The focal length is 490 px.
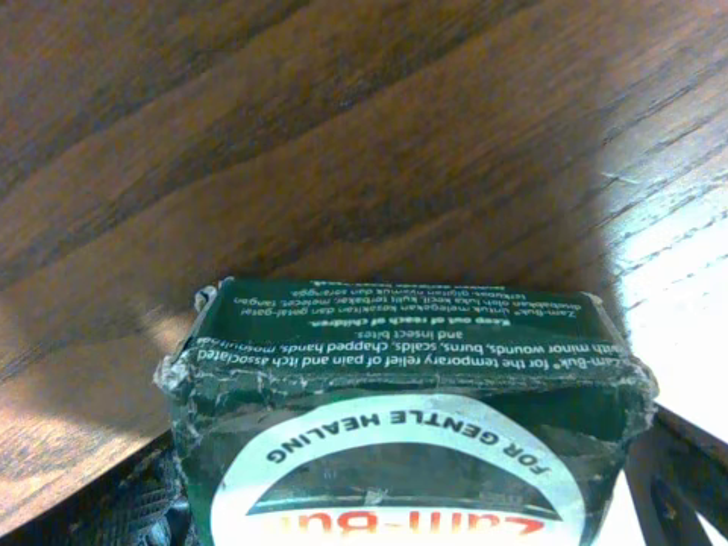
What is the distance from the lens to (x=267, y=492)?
0.068m

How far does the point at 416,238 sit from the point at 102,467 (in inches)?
3.20

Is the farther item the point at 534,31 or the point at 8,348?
the point at 8,348

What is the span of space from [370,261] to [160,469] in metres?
0.046

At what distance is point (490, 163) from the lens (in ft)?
0.238

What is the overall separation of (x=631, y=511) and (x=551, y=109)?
9.3 centimetres

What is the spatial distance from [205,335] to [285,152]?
0.094 feet

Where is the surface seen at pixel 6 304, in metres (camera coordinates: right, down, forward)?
(-0.060, 0.005, 0.088)

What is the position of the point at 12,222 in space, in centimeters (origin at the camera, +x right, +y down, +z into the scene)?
(-5.5, -0.8, 8.1)

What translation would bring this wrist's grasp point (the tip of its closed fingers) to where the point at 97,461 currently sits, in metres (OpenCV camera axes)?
(-0.061, 0.004, 0.010)

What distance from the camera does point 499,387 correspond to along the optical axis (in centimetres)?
6.0

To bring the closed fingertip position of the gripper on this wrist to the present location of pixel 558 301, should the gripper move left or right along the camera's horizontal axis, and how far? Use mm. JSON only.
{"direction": "right", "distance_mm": 24}

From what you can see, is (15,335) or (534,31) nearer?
(534,31)

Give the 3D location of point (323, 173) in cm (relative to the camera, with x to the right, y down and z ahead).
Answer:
(-0.6, -1.5, 7.5)

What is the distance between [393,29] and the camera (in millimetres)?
65

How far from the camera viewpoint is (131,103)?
0.071 metres

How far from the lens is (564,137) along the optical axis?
0.071m

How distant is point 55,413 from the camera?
99 millimetres

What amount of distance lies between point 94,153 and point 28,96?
11mm

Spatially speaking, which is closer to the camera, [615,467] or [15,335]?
[615,467]

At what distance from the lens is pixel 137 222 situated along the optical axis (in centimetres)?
8.0

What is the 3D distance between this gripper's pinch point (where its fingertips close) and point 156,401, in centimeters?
4.7

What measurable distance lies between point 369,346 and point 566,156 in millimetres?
41

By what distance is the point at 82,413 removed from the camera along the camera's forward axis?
9.8 centimetres
